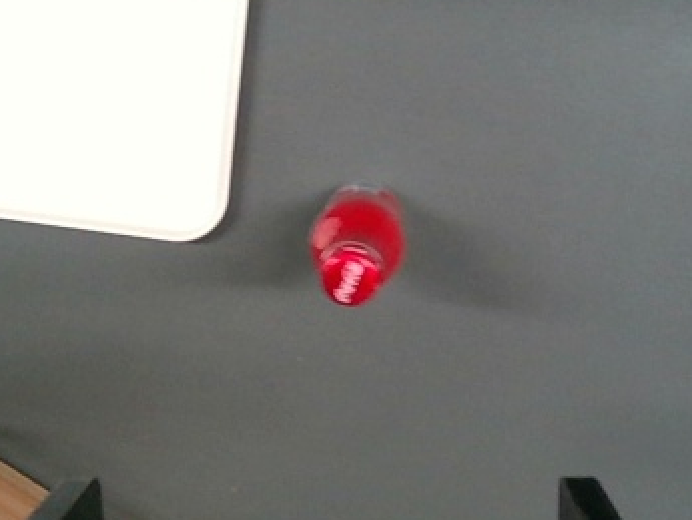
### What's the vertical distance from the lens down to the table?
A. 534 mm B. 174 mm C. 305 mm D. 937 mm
A

